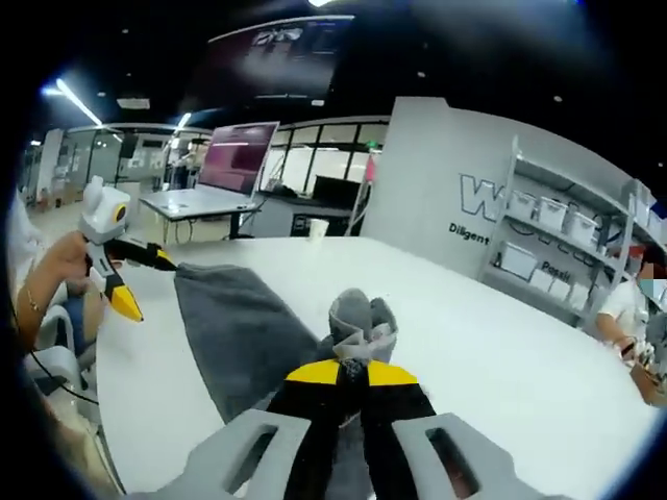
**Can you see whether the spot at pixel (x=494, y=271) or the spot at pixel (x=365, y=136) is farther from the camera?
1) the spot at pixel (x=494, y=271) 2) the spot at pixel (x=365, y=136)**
2

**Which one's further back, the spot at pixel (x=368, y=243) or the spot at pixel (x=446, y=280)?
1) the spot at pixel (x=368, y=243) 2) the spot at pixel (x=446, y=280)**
1

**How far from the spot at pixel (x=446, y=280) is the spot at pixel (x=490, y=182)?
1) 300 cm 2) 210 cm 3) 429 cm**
2

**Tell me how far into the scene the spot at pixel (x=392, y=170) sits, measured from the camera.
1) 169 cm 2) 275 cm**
2

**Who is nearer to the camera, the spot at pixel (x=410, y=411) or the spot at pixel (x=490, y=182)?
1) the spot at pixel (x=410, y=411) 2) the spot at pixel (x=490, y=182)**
1

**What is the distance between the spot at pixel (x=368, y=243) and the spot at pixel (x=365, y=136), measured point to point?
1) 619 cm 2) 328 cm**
2

